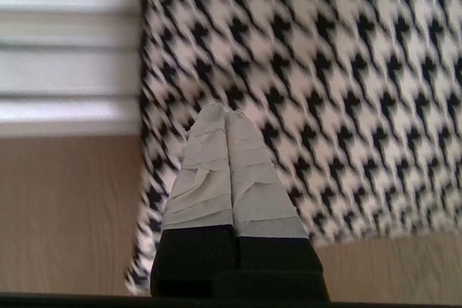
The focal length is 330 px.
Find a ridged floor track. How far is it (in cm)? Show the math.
Location: (19, 72)
Edges: (22, 10), (24, 135)
Span in the image = sqrt((24 - 22)^2 + (135 - 10)^2) = 125 px
Physical span ≈ 10.2 cm
Depth = focal length * physical span / span in the image = 330 * 10.2 / 125 = 26.9 cm
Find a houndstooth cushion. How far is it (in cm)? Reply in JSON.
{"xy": [346, 72], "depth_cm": 18.9}
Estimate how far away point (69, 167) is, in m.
0.33
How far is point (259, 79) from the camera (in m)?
0.19
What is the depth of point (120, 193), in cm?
34.7
